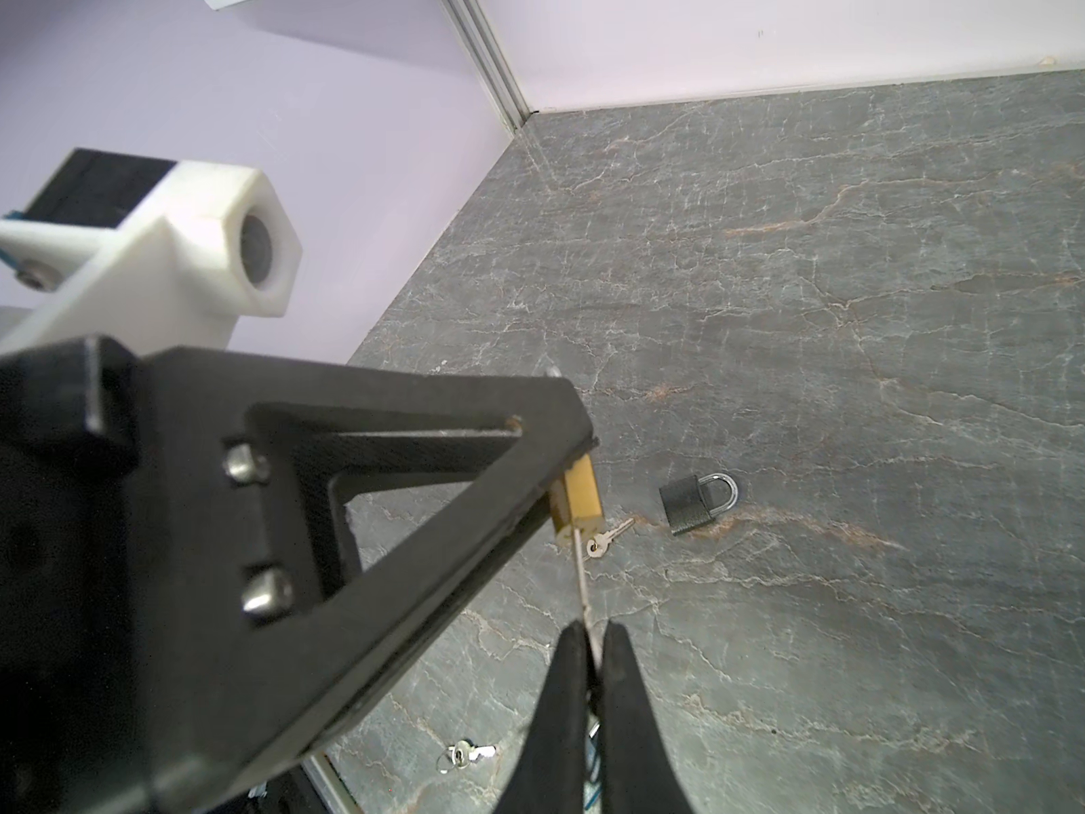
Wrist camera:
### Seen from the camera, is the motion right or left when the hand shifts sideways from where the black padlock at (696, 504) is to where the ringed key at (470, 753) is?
left

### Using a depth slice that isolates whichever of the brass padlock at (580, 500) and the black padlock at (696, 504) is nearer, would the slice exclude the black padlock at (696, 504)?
yes

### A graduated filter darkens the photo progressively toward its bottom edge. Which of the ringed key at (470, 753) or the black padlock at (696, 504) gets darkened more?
the ringed key

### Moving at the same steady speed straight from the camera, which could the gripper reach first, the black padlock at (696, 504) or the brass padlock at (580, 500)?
the brass padlock

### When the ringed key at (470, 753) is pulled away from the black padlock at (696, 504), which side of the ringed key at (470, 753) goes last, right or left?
right

